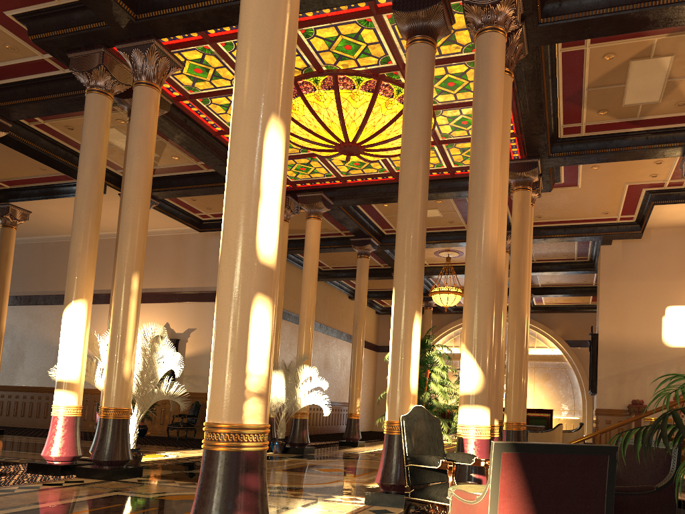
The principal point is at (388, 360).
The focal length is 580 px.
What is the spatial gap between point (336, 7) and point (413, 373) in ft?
15.1

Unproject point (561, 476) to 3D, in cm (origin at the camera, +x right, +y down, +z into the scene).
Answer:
(82, 54, 271)

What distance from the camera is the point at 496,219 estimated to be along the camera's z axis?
21.1ft

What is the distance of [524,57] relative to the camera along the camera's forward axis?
793 centimetres

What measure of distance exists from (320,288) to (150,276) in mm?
6807

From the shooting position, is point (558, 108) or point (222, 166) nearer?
point (558, 108)

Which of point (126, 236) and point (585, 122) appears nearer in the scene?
point (126, 236)

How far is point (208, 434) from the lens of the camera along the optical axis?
10.5 ft

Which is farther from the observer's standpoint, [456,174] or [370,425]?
[370,425]

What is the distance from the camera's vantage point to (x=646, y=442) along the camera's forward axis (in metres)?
2.64

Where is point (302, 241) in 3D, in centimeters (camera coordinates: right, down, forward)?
(-270, -369, 1799)

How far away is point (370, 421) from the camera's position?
1143 inches

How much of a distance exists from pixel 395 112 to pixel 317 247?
14.7 feet

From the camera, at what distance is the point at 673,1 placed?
6805 mm

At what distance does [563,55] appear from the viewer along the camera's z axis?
328 inches

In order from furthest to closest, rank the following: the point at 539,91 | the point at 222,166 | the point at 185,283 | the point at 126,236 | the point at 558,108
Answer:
the point at 185,283, the point at 222,166, the point at 558,108, the point at 539,91, the point at 126,236

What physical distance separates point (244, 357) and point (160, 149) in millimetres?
10598

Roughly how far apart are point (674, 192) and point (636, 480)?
36.6ft

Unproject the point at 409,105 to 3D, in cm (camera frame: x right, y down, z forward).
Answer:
(21, -297, 676)

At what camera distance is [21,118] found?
10.3m

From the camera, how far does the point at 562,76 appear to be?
29.1 feet

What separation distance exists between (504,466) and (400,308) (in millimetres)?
4062

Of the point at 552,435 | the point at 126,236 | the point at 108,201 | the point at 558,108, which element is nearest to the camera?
the point at 126,236
